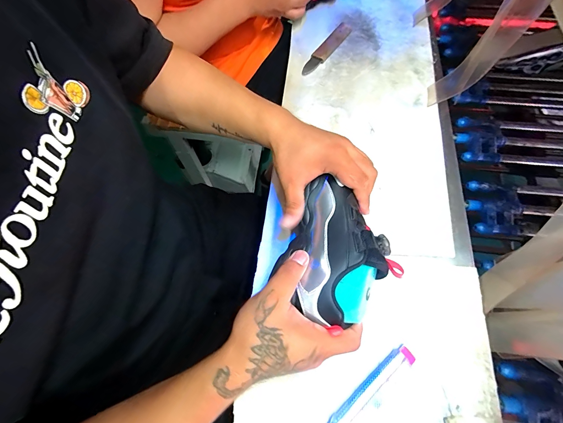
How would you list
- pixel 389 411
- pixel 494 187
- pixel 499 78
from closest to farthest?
1. pixel 389 411
2. pixel 494 187
3. pixel 499 78

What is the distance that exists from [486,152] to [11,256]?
26.19 inches

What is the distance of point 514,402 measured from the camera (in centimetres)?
34.9

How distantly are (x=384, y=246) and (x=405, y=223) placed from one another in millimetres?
140

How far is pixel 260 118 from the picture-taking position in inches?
13.71

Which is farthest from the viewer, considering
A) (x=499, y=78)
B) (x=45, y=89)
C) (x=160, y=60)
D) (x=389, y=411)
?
(x=499, y=78)

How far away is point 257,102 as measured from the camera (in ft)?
1.19

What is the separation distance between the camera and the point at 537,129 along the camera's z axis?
53.3cm

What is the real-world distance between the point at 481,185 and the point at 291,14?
1.591ft

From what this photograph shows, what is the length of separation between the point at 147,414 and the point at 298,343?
150 mm

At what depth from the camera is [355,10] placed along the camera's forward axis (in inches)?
24.67

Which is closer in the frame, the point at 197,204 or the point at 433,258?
the point at 433,258

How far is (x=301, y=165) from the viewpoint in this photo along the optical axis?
32.5cm

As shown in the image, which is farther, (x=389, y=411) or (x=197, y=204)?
(x=197, y=204)

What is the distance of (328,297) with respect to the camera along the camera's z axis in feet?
0.92

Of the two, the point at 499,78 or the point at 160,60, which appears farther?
the point at 499,78

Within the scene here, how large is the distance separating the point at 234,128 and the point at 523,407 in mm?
507

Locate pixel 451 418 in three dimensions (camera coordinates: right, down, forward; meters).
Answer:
(0.189, 0.230, 0.309)

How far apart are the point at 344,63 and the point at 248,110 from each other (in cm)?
30.2

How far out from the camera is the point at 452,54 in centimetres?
62.2

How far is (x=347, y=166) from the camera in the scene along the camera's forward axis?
31.8 cm

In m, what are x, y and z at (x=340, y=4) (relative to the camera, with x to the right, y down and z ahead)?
(0.135, -0.468, 0.632)

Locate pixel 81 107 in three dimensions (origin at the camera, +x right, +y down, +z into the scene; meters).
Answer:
(-0.181, -0.094, 0.258)
